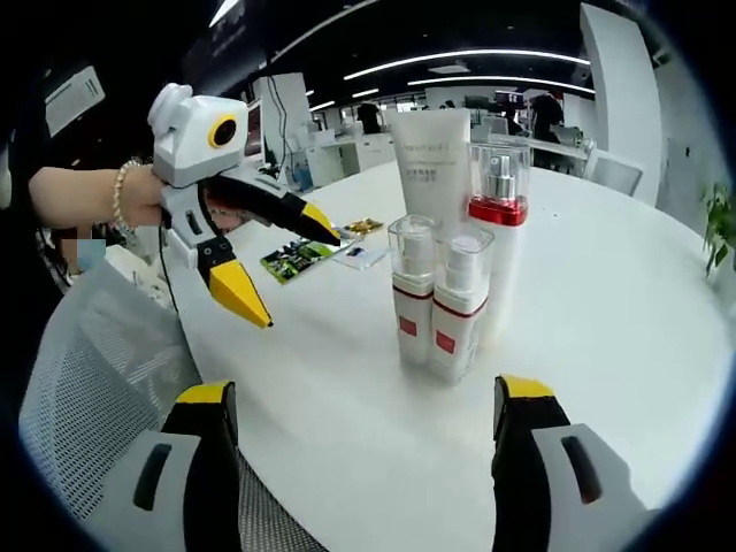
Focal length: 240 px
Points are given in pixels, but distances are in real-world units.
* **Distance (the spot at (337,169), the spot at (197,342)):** 3.785 m
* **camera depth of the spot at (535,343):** 0.183 m
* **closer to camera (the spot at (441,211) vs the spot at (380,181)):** the spot at (441,211)
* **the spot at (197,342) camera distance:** 0.261 m
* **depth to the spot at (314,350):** 0.230 m
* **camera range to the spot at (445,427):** 0.146 m
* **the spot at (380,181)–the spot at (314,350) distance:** 0.642 m
